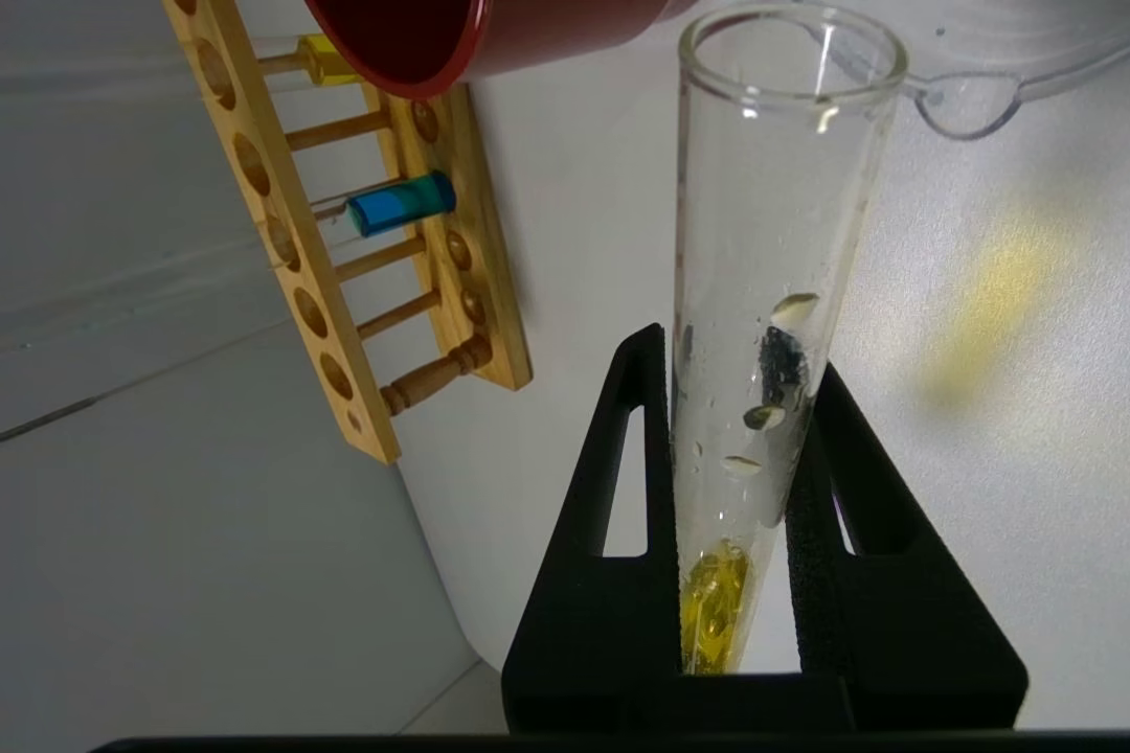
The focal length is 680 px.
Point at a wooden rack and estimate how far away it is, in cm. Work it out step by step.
Pixel: (425, 129)
Endpoints: (262, 237), (481, 146)
Size in pixels = √((481 − 262)² + (237 − 146)²) = 237 px
Real size ≈ 9.3 cm
Depth = focal length × real size / size in pixels = 680 × 9.3 / 237 = 26.7 cm
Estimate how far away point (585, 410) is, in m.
0.334
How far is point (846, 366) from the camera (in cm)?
22.0
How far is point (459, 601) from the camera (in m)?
0.637
